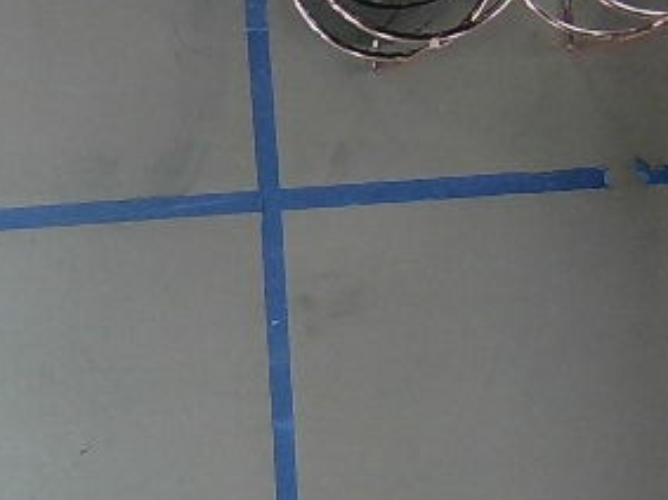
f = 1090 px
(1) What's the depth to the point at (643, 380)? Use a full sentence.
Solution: The depth of the point at (643, 380) is 52.4 cm.
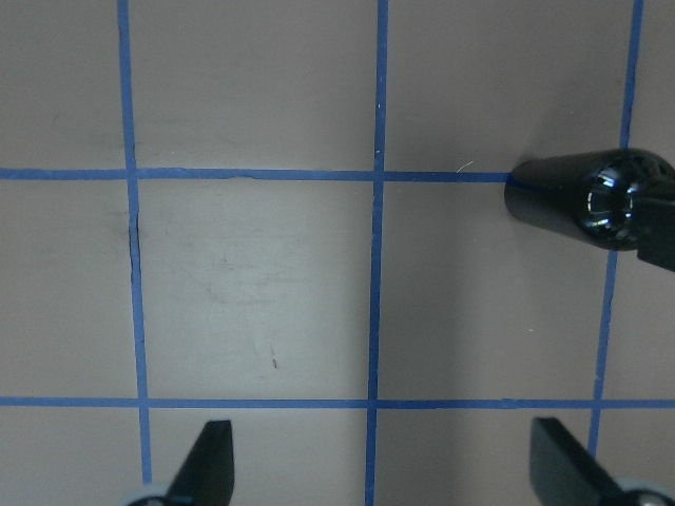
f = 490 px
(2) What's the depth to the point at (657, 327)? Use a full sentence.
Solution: The depth of the point at (657, 327) is 51.2 cm.
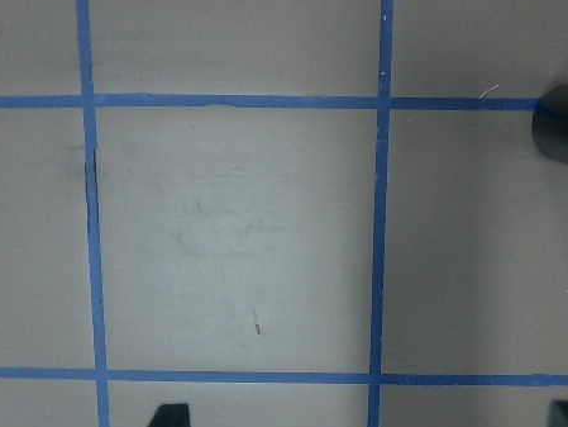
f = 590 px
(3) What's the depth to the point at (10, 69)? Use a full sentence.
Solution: The depth of the point at (10, 69) is 48.9 cm.
